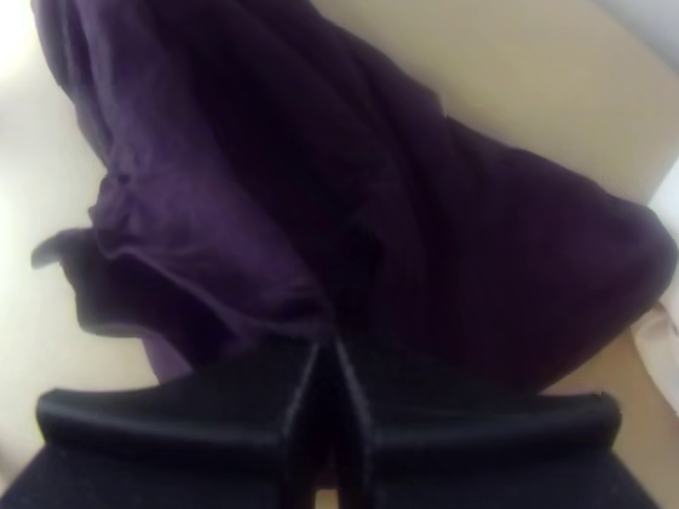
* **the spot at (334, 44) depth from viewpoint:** 25.4 centimetres
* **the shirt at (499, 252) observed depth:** 20.7 centimetres
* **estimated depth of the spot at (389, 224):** 20.5 centimetres
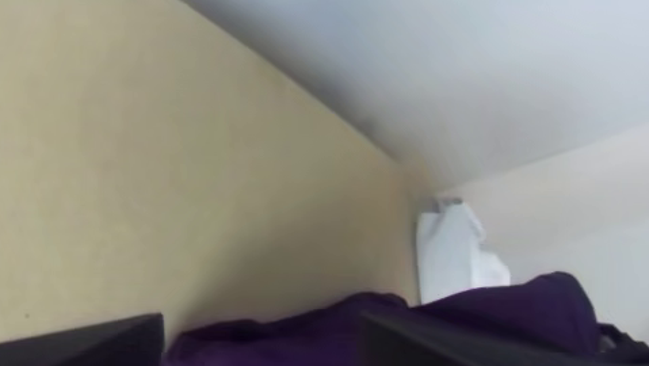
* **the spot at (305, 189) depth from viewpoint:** 41.6 centimetres
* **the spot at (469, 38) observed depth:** 69.3 centimetres
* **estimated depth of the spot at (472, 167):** 113.2 centimetres
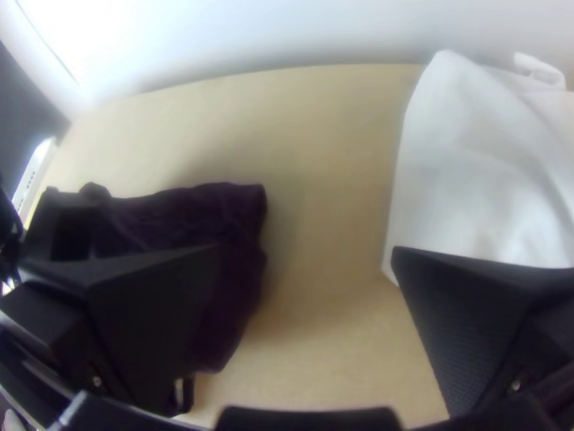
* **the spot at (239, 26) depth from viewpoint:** 48.2 centimetres
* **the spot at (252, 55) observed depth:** 55.2 centimetres
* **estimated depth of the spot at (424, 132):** 18.8 centimetres
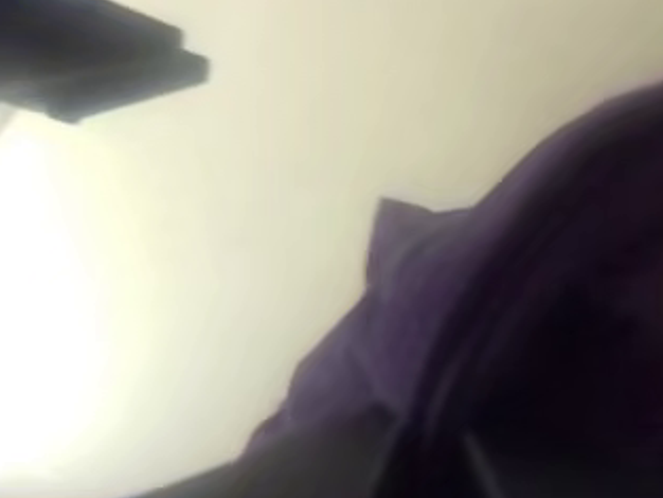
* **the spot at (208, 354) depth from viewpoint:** 38.8 centimetres
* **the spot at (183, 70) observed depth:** 25.4 centimetres
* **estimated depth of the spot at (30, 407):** 45.7 centimetres
